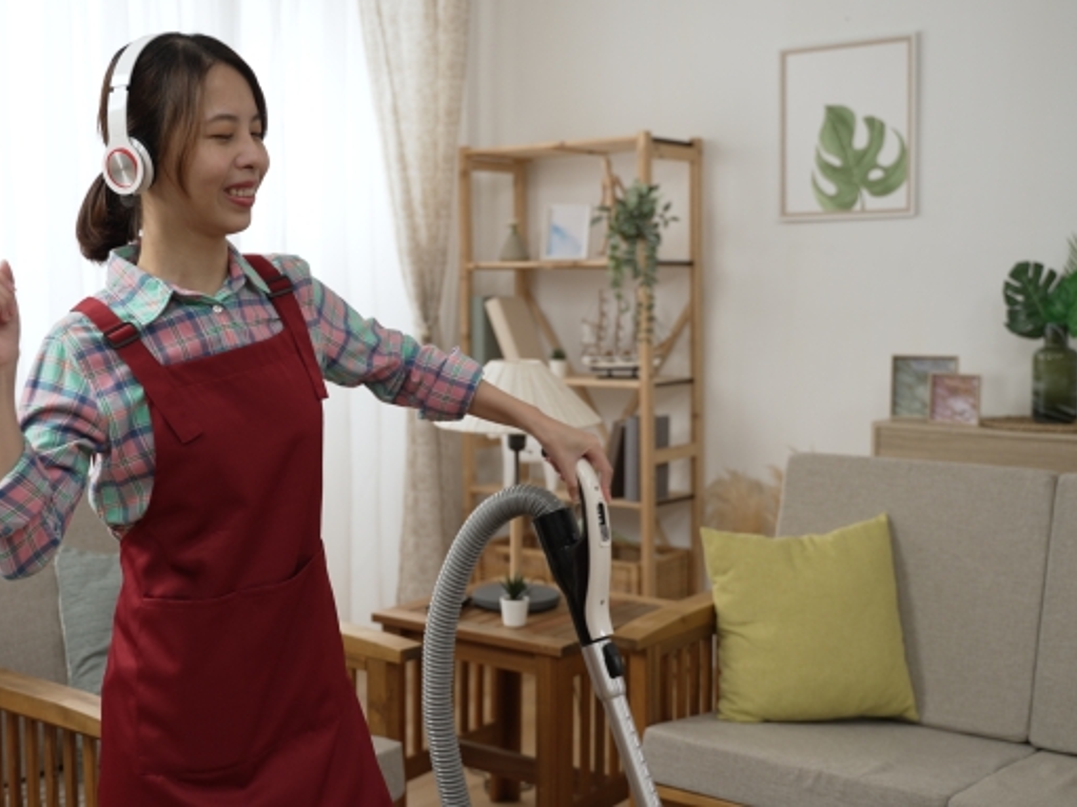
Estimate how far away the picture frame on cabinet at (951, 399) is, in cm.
401.0
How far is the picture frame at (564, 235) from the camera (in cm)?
473.8
